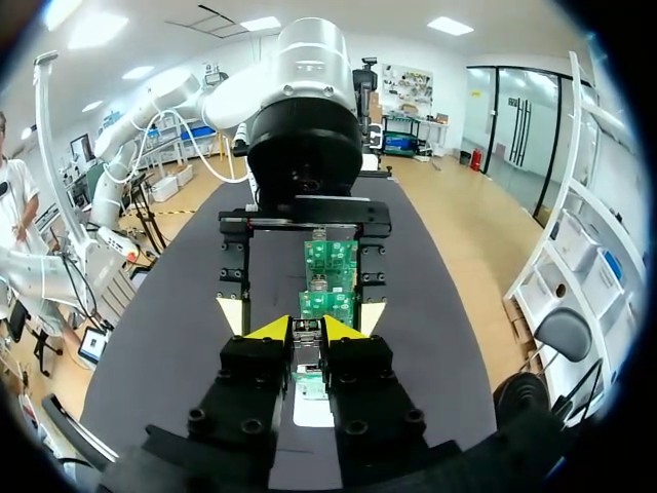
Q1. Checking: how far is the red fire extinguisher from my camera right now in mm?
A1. 3088

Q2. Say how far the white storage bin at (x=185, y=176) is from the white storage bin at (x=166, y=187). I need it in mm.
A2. 487

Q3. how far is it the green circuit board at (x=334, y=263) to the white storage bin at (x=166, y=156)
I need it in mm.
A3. 5222

